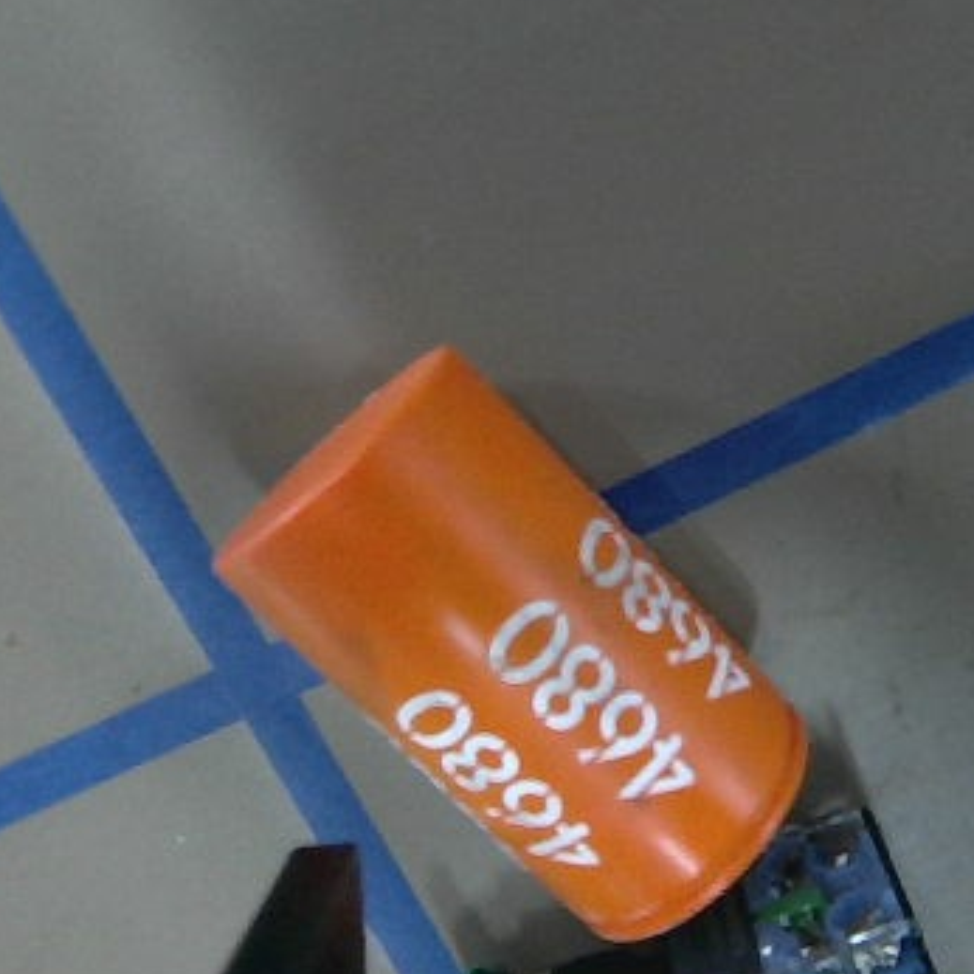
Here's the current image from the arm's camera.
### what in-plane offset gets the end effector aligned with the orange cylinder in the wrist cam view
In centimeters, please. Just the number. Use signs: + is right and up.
[-4.1, 3.4]

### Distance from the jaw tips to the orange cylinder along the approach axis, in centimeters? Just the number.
1.1

